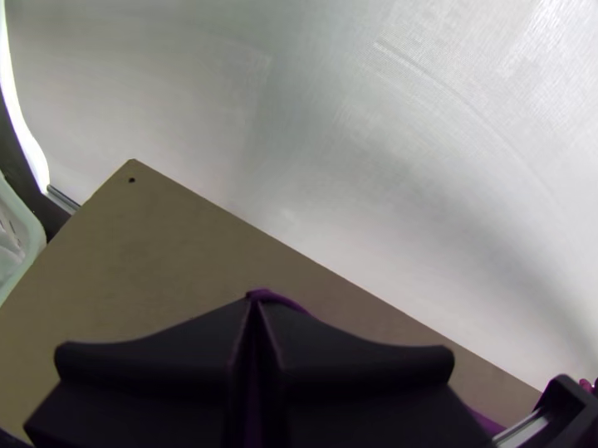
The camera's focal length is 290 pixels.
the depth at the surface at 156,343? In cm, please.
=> Close to 4.9 cm.
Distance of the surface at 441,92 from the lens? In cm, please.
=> It's roughly 19.7 cm from the lens.
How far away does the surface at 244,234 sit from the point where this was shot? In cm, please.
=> That's 28.0 cm.
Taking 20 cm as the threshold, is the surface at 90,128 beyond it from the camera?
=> yes
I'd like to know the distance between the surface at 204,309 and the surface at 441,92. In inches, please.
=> Approximately 10.6 in.
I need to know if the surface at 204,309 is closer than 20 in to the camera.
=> yes
